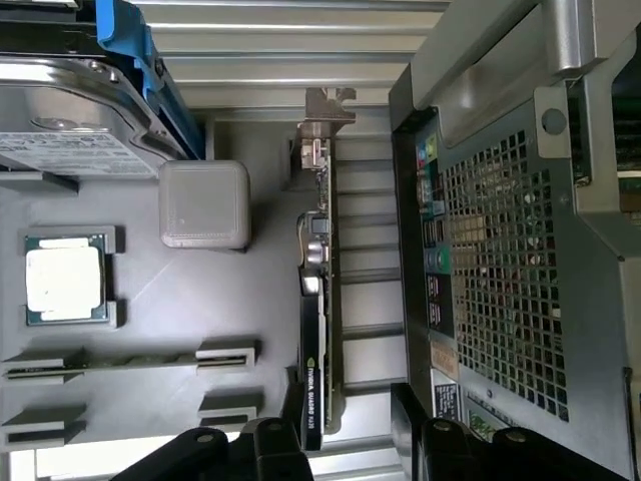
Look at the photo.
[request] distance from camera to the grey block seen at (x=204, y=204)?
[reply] That's 127 millimetres.
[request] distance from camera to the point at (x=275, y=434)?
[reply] That's 93 millimetres.
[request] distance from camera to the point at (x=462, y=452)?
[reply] That's 87 millimetres.
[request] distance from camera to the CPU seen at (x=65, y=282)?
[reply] That's 238 millimetres.
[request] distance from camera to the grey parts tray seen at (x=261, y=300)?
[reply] That's 267 millimetres.
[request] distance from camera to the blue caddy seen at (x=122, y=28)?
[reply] That's 109 millimetres.
